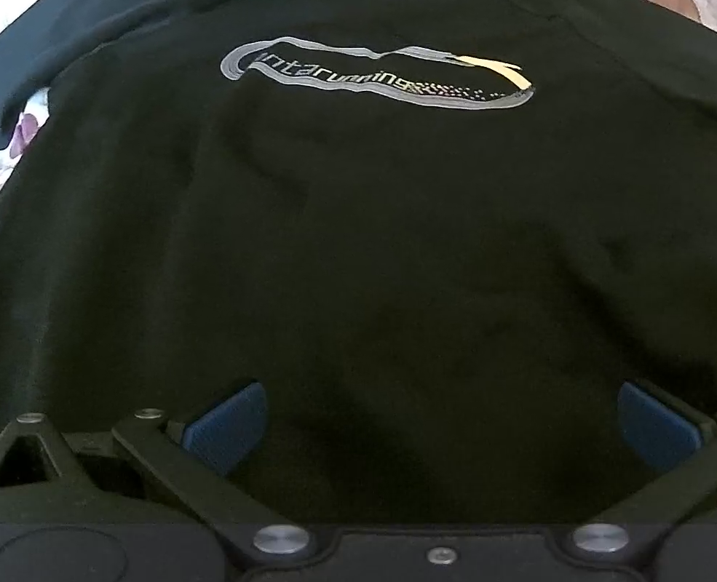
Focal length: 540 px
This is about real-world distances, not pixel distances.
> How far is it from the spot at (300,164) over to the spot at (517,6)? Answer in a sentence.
The distance from the spot at (300,164) to the spot at (517,6) is 267 mm.
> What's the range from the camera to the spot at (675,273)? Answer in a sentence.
The estimated depth of the spot at (675,273) from the camera is 177 mm.
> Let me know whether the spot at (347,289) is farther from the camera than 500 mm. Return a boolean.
false
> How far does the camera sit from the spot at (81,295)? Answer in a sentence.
The photo places the spot at (81,295) at a depth of 211 mm.
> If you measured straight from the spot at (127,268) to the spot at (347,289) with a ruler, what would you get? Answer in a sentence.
Measured point to point, the spot at (127,268) and the spot at (347,289) are 99 mm apart.
